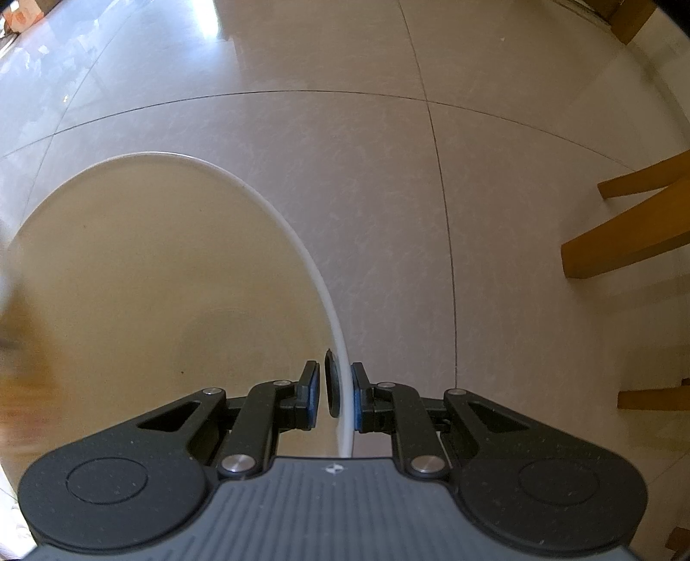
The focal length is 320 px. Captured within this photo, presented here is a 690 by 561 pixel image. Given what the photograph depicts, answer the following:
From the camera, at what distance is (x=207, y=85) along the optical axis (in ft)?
1.24

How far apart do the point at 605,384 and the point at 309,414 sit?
0.57 metres

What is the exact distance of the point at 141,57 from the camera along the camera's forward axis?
0.37m

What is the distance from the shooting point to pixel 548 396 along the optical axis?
0.40 metres

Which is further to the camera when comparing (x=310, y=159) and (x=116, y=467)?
(x=310, y=159)

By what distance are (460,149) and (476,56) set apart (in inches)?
10.44

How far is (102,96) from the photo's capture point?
0.35 m

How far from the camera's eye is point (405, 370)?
14.70 inches

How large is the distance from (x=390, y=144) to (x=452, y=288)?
0.21 meters

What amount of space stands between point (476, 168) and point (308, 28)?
0.38 meters

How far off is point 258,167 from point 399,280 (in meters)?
0.23

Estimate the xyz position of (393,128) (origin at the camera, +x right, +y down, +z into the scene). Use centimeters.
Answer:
(6.8, -23.5, 41.6)

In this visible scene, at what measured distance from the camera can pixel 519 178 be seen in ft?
1.47

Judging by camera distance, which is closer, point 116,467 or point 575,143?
point 116,467

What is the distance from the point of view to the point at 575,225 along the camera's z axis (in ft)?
1.50

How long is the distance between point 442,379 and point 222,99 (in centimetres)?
47.8

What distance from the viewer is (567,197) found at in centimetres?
46.4

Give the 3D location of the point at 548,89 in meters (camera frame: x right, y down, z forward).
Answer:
(0.445, -0.451, 0.502)

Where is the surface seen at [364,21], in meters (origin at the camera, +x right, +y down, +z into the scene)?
(0.036, -0.501, 0.441)

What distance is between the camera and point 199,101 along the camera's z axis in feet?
1.23
